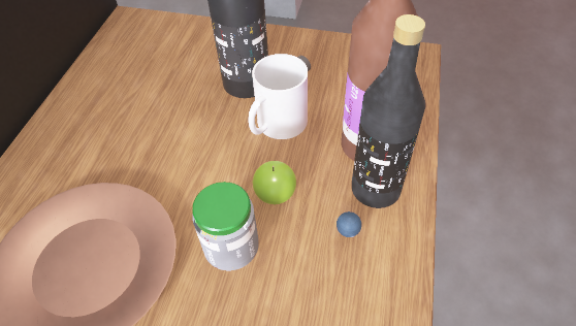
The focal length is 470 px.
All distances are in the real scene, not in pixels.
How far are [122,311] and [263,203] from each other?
237 mm

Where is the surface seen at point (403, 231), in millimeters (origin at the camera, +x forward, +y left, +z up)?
(674, -164, -97)

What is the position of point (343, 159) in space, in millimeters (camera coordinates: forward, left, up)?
(754, -89, 6)

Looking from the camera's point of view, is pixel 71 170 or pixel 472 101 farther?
pixel 472 101

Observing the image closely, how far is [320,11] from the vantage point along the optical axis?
81.85 inches

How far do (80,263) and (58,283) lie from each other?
35 millimetres

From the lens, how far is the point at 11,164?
2.514 ft

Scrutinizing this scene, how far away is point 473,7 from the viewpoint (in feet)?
6.79

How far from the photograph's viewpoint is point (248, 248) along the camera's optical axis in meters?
0.61

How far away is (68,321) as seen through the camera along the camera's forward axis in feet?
1.99

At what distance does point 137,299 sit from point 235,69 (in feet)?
1.28

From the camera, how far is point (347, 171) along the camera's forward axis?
740 millimetres

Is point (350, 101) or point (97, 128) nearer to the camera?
point (350, 101)

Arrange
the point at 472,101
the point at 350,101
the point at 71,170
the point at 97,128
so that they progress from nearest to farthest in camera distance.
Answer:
the point at 350,101
the point at 71,170
the point at 97,128
the point at 472,101

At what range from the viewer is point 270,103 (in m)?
0.72

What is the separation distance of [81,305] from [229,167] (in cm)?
28.0

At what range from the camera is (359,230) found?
2.147 ft
